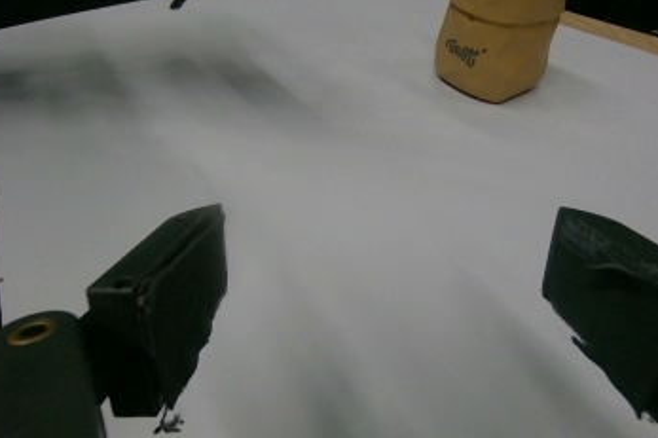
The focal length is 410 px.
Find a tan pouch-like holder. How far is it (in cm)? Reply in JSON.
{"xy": [503, 16], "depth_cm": 26.7}
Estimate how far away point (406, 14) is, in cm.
45.2
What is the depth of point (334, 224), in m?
0.226
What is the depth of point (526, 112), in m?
0.300
